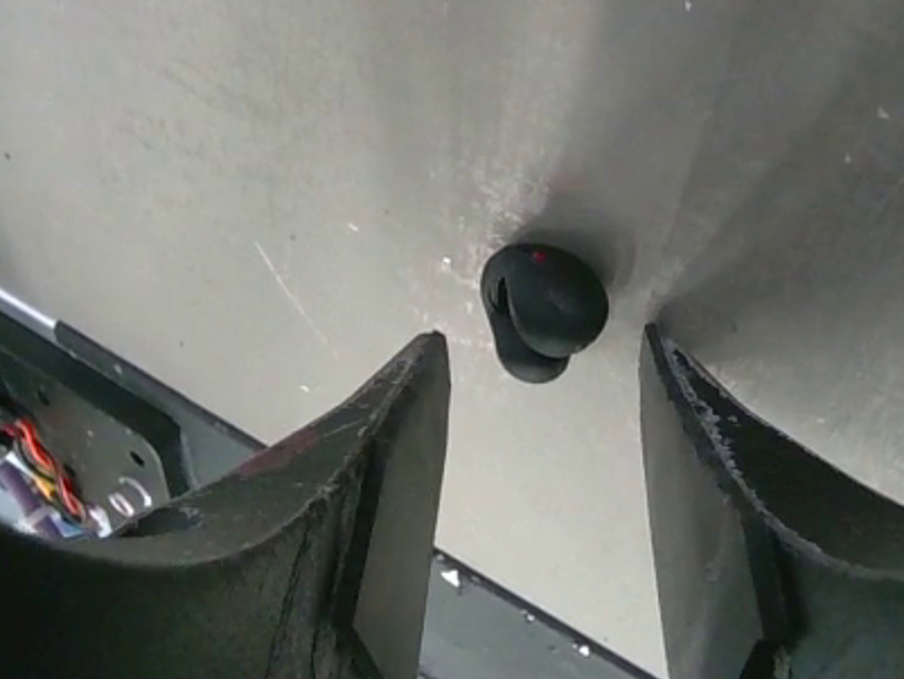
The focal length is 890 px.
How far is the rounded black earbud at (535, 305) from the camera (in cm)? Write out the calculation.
Physical span: about 2.1 cm
Edges: (490, 260), (581, 351)
Span in the image = sqrt((581 - 490)^2 + (351 - 260)^2) = 129 px
Depth = focal length * physical span / span in the image = 890 * 2.1 / 129 = 14.5 cm
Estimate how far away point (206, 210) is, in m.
0.192
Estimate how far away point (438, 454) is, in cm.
14.0
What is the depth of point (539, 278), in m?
0.141
